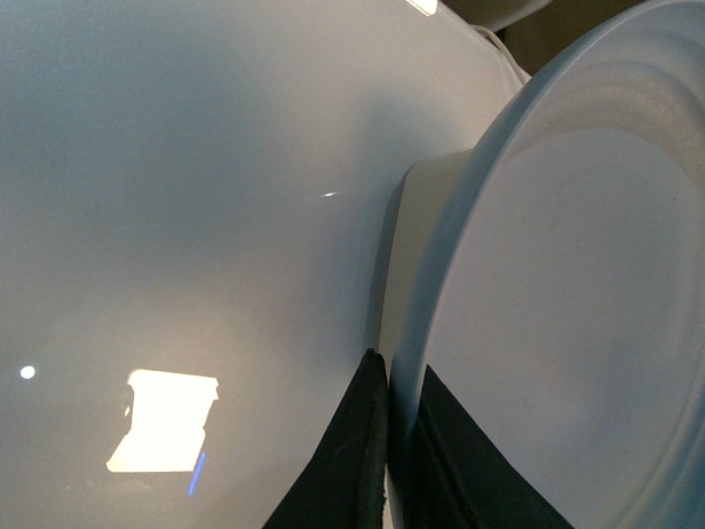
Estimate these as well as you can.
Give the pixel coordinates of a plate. (579, 331)
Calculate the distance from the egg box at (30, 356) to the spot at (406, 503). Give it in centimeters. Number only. not in view
